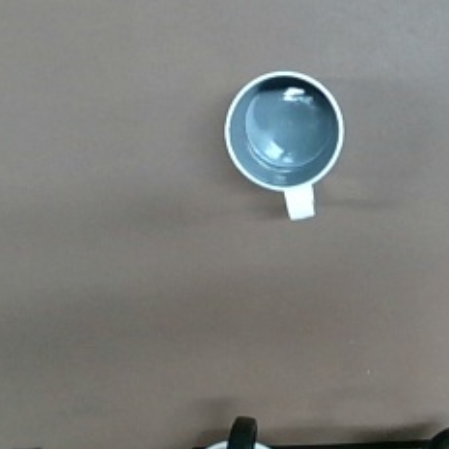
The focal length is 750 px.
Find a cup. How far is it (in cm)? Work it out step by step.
Position in the image: (281, 132)
Edge pixels: (259, 185), (309, 78)
Apparent span = √((309 - 259)² + (185 - 78)²) = 118 px
Actual span ≈ 9.1 cm
Distance = focal length × actual span / apparent span = 750 × 9.1 / 118 = 57.8 cm
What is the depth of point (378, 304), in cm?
63.4
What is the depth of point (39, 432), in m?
0.656
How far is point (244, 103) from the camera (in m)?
0.577
